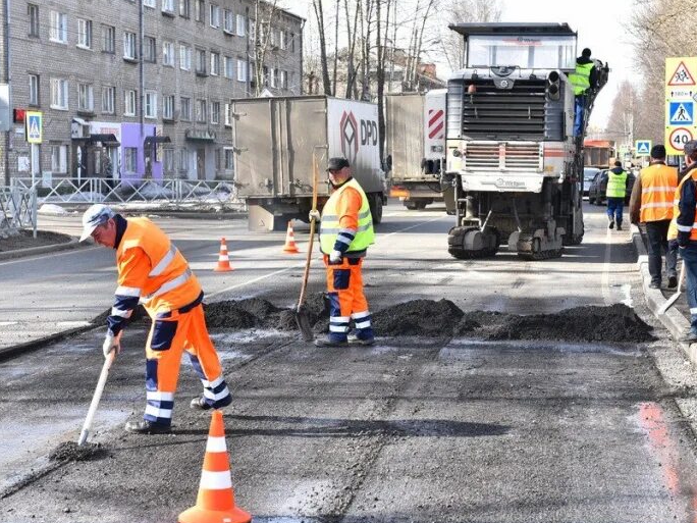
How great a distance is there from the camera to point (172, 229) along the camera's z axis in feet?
101

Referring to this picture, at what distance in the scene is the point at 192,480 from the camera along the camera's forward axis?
608 cm

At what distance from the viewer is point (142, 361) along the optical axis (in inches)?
388

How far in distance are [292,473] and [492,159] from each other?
1319 cm

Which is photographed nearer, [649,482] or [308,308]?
[649,482]

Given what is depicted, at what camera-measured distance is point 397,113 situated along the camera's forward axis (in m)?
34.5

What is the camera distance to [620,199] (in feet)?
91.5

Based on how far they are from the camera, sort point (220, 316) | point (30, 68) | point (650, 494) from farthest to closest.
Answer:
point (30, 68), point (220, 316), point (650, 494)

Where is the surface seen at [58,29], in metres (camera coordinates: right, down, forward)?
(-11.12, -8.92, 45.18)

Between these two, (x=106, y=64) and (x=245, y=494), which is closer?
(x=245, y=494)

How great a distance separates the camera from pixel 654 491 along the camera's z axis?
230 inches

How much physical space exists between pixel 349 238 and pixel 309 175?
16.4 meters

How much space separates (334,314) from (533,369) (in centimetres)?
204

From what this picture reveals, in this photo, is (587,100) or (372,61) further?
(372,61)

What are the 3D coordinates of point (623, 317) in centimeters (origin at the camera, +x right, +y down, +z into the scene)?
(268, 55, 1135)

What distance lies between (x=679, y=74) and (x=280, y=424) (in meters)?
11.3

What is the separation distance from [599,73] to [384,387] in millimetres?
12761

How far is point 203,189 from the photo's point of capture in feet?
145

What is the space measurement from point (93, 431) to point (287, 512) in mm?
2159

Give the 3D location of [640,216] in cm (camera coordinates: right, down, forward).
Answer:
(365, -56, 1452)

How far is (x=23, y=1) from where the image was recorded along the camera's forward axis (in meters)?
42.5

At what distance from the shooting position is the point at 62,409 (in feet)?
26.1

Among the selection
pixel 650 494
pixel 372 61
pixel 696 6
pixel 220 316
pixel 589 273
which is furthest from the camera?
pixel 372 61
